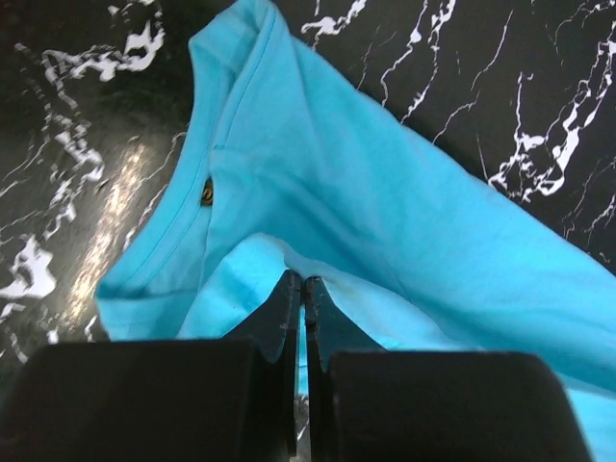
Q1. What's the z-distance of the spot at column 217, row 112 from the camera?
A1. 21 cm.

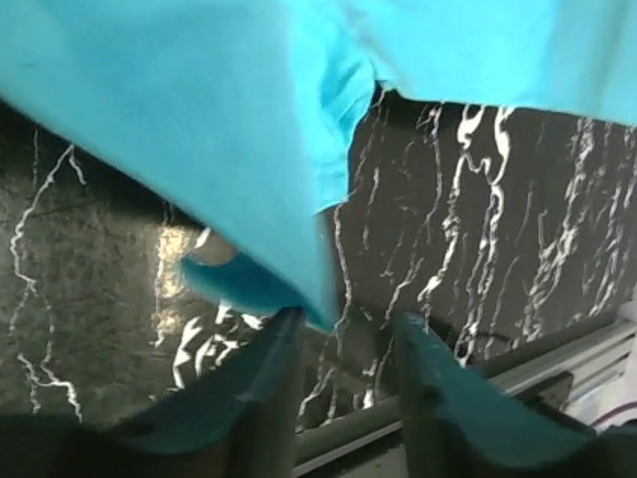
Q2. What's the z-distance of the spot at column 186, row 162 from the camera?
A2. 21 cm.

